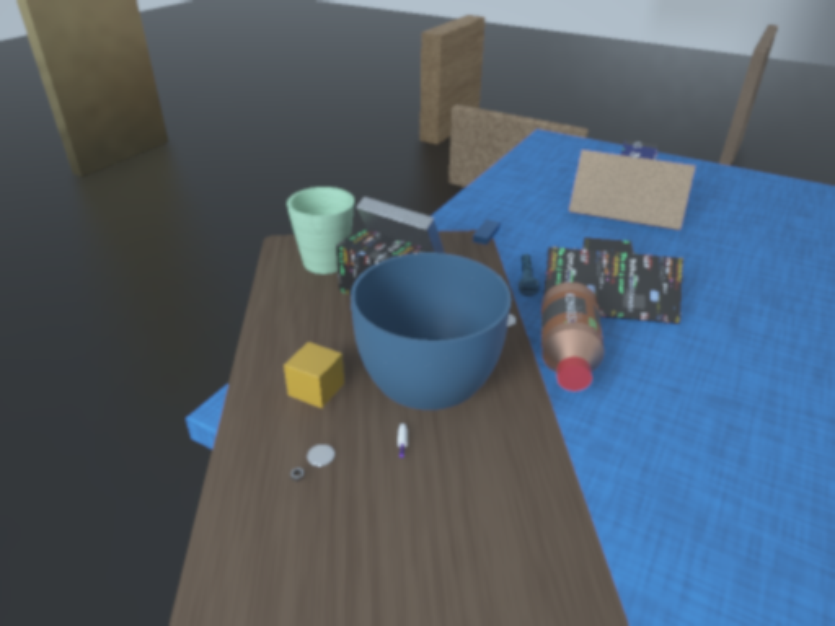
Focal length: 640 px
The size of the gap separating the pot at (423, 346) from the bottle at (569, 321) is 41 mm.
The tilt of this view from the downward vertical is 54°.
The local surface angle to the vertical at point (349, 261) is 0°.
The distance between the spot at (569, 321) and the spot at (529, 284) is 130 mm.
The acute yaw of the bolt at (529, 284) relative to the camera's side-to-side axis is 85°.
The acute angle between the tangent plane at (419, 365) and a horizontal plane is 87°.
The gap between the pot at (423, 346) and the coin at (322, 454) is 71 mm.
